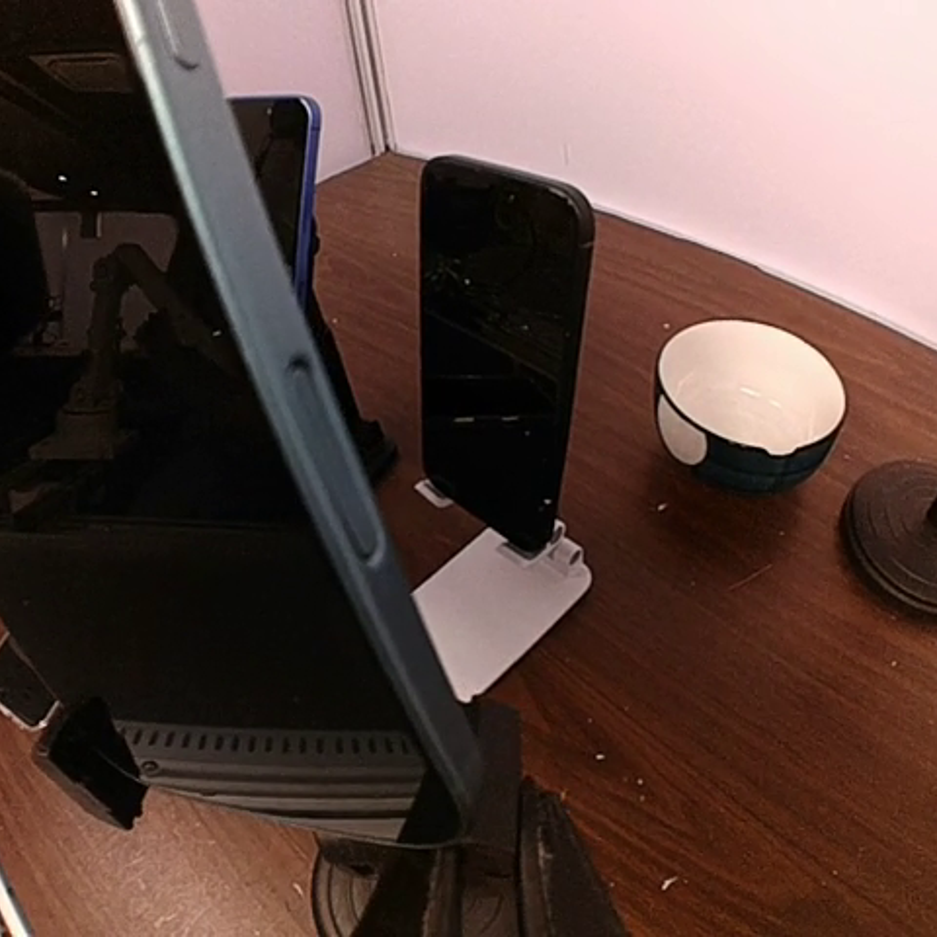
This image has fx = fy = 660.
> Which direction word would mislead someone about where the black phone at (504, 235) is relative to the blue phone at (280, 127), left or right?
Left.
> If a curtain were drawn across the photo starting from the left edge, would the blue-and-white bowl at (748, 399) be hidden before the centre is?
No.
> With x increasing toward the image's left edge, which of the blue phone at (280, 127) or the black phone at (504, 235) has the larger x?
The blue phone.
